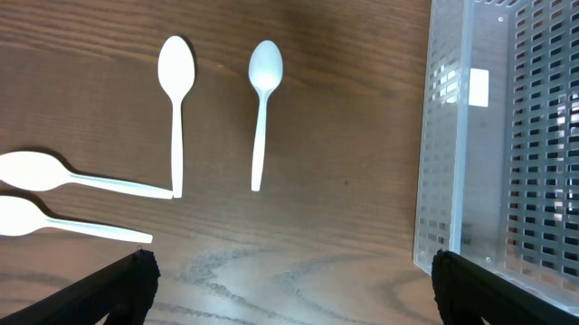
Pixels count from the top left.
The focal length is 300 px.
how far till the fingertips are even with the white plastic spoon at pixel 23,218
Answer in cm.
16.4
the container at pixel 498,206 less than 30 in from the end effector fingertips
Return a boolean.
true
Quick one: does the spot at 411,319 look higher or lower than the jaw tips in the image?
lower
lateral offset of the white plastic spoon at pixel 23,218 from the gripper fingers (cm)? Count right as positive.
-26.7
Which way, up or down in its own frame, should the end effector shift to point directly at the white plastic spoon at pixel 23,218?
down
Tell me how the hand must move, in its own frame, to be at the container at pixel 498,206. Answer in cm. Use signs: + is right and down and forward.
24.2, 12.4, 21.5
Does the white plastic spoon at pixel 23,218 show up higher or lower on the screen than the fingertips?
higher
